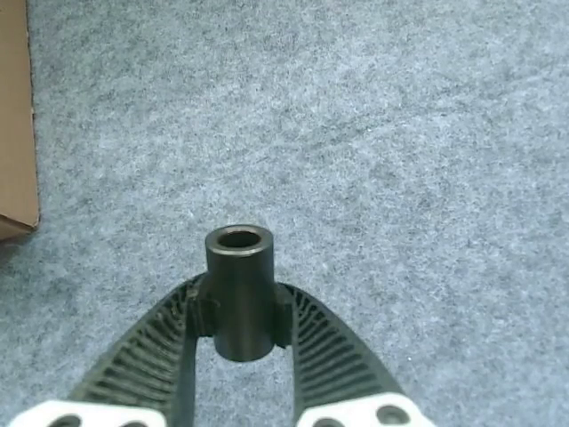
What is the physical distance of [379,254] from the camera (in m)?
0.165

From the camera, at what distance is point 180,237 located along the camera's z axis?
17.8 cm

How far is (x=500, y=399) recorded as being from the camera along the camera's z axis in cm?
14.3

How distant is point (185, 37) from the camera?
210 mm

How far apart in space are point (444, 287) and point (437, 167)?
50 mm

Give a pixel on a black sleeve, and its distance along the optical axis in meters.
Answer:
(239, 266), 0.103 meters

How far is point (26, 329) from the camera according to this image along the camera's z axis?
174 mm

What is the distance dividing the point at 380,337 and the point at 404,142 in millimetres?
83

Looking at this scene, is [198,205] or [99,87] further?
[99,87]

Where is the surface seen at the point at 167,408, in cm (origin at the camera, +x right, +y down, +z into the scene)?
(-2.1, 3.9, 7.7)

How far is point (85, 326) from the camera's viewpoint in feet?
0.562

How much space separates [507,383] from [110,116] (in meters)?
0.205

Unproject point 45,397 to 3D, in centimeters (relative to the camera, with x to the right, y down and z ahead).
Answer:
(-9.4, 7.8, 16.5)

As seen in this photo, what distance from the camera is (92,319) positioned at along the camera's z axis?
172 mm

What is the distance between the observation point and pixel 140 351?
90 mm

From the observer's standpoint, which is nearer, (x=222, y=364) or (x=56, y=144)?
(x=222, y=364)

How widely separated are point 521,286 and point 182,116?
0.530 ft
